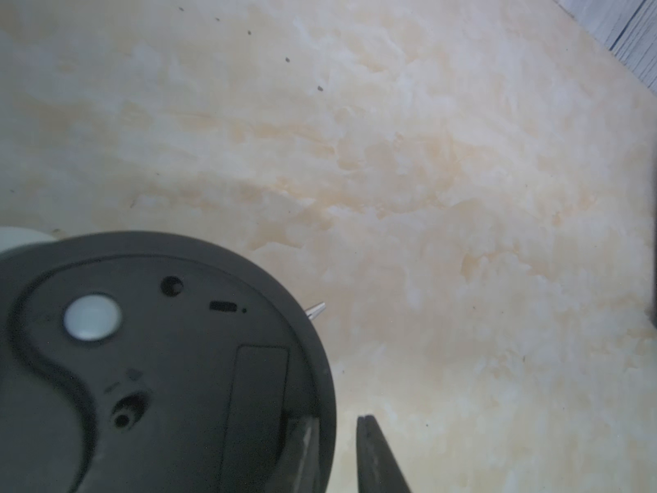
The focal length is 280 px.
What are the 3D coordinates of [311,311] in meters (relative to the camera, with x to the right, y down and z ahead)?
(-0.009, 0.032, 0.147)

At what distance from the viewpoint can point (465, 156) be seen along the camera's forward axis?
0.652ft

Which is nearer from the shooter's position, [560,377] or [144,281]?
[144,281]

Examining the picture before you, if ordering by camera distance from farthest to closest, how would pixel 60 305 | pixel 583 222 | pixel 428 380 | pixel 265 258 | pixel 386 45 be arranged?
pixel 583 222 > pixel 386 45 > pixel 428 380 > pixel 265 258 > pixel 60 305

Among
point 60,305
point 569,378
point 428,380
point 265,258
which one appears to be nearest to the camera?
point 60,305

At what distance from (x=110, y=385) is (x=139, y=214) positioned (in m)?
0.072

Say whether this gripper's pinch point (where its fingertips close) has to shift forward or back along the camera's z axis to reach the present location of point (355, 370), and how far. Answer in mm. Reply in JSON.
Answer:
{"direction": "forward", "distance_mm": 59}

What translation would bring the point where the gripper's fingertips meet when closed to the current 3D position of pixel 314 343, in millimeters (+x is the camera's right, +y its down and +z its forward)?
(-13, -23, 4)

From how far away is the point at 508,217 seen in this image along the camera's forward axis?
0.206 meters

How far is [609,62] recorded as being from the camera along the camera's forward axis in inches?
11.22

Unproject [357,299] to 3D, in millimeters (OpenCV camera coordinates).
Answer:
(16, 28, 156)

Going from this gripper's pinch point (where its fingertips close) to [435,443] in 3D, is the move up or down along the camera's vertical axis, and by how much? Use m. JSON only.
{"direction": "down", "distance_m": 0.057}

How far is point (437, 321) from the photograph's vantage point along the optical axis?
0.173 m

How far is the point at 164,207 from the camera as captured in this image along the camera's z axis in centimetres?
13.1

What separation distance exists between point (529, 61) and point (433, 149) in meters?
0.141

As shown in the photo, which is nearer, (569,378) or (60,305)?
(60,305)

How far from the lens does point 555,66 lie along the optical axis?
0.251 meters

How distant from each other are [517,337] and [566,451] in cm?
9.3

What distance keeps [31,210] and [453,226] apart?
0.711 feet

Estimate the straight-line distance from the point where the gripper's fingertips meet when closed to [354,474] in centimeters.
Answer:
7.9

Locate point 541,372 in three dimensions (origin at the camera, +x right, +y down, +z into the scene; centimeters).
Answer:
(16.0, 8.8, 19.8)

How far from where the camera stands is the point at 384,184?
17.2 cm

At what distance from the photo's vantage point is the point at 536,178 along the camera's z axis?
22.2 centimetres

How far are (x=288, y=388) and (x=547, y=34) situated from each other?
13.79 inches

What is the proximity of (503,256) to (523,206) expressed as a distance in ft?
0.150

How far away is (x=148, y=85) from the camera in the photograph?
135 mm

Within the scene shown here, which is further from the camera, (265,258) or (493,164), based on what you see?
(493,164)
